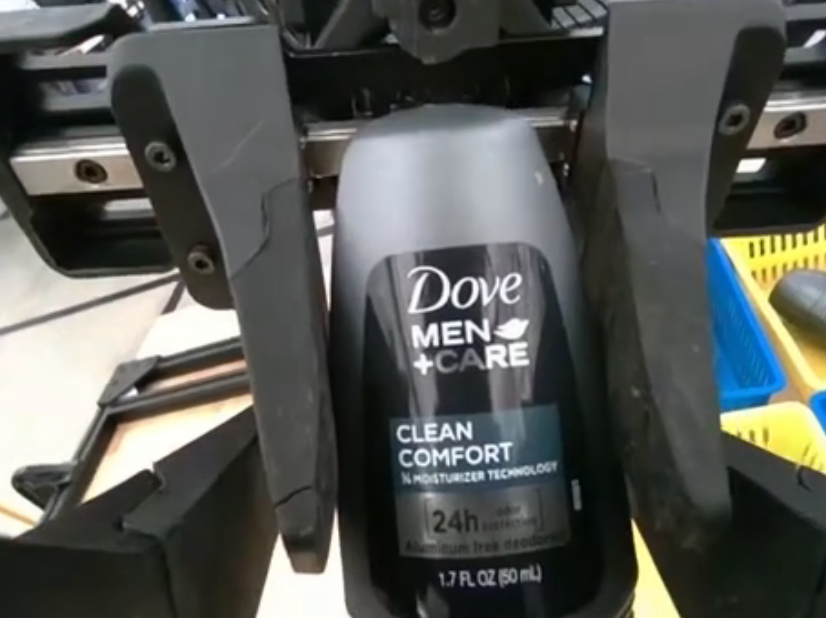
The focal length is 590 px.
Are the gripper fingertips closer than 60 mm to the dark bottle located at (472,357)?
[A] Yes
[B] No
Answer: [A]
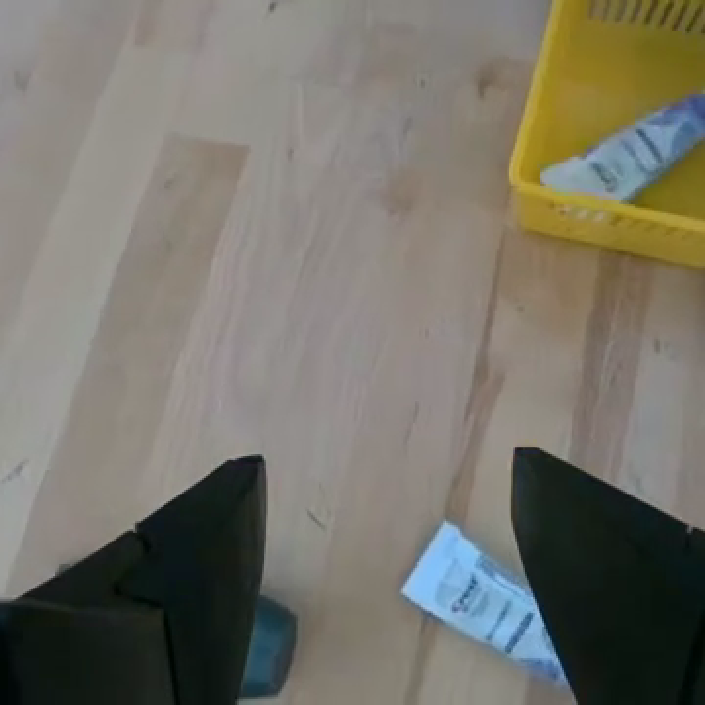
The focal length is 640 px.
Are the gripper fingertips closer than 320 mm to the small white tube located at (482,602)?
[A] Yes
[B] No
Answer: [A]
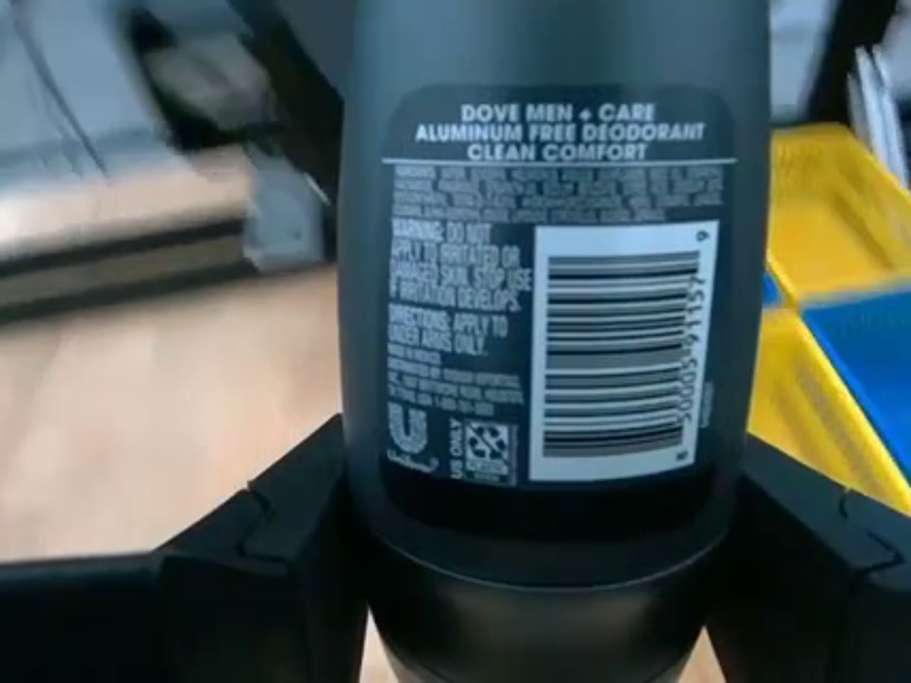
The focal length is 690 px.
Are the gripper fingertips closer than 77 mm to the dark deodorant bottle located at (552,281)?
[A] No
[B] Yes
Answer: [B]
